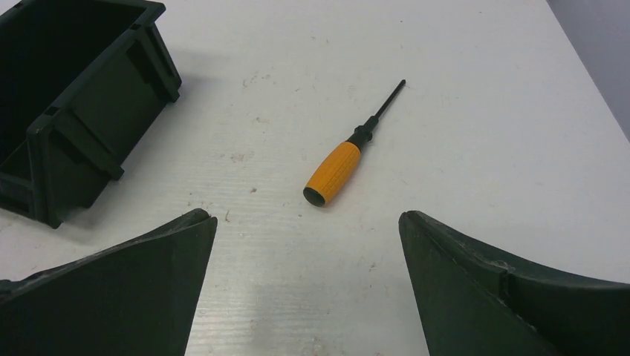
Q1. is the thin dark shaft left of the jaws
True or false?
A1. false

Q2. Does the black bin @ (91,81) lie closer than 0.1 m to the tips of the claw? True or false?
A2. false

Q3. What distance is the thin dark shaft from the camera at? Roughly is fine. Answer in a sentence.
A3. I'd say 0.29 m.

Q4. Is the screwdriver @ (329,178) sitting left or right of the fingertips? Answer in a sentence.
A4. For the screwdriver, it's right.

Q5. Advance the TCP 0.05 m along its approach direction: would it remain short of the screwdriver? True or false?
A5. true

